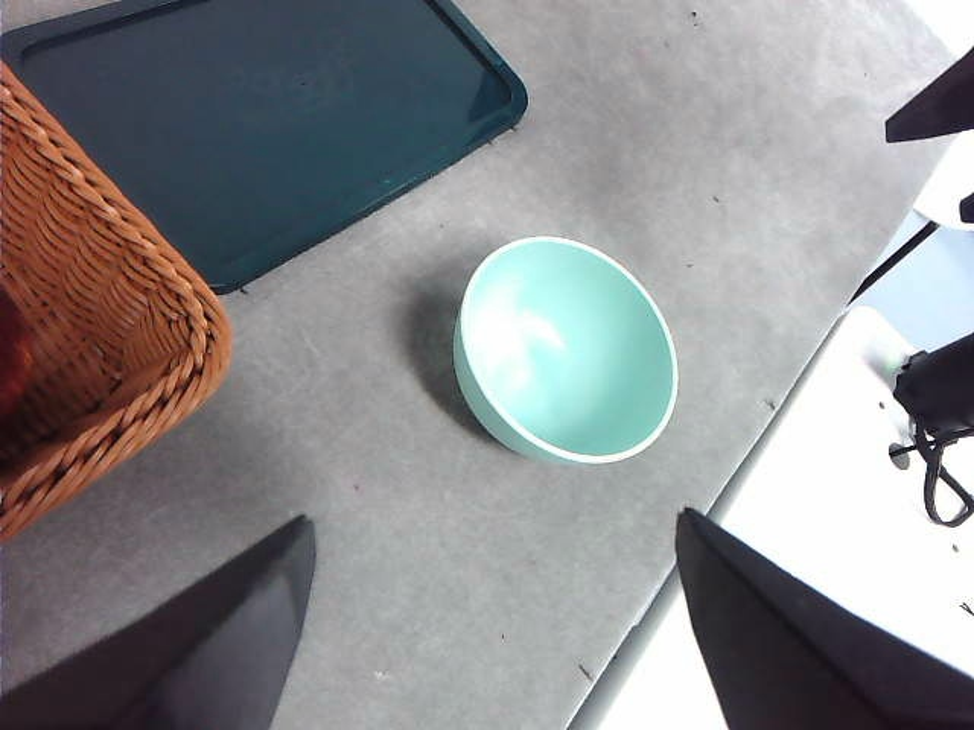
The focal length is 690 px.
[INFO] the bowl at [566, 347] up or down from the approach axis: down
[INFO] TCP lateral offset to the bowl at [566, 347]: right 3.9 cm
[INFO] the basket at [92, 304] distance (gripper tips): 23.6 cm
